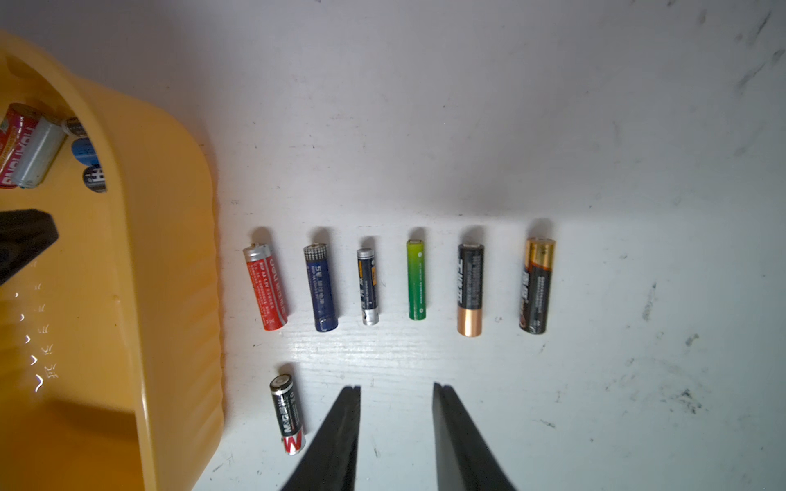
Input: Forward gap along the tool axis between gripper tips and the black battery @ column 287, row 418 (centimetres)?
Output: Something like 4.6 centimetres.
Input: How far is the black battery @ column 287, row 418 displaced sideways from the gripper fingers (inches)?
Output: 2.6 inches left, more or less.
